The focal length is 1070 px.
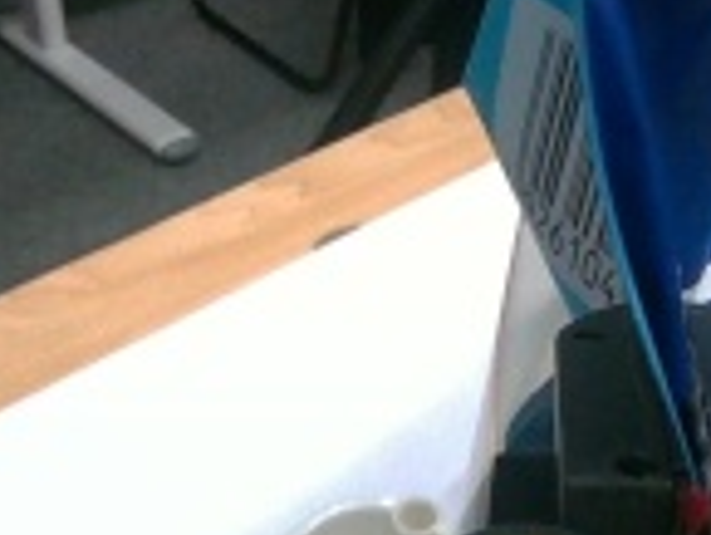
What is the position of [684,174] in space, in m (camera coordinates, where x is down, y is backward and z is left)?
(-0.008, -0.093, -0.029)

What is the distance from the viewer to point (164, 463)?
413mm

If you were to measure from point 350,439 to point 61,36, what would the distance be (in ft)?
5.26

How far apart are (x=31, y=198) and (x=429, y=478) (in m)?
1.32

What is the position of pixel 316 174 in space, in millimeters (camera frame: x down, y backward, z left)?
(-50, -605, 18)

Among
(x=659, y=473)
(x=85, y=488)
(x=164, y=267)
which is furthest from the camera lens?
(x=164, y=267)

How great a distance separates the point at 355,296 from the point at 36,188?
1249 millimetres

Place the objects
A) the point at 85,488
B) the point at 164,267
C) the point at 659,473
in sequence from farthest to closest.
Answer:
the point at 164,267 → the point at 85,488 → the point at 659,473

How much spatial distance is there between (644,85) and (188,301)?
442mm

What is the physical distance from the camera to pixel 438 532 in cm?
33.6

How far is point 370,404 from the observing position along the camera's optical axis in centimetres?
43.9

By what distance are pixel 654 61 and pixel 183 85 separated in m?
1.85

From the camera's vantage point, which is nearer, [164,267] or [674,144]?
[674,144]

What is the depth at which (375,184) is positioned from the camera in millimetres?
601

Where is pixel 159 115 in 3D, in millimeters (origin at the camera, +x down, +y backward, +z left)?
(-228, -1747, 288)

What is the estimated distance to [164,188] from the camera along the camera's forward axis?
1664mm

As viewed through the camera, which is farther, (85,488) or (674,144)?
(85,488)

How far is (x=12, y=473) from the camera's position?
0.41m

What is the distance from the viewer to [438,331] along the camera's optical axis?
1.557 ft

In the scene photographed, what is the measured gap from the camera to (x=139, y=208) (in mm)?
1620

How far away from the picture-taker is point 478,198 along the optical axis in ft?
1.83

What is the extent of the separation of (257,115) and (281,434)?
4.736 ft

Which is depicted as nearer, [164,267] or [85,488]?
[85,488]
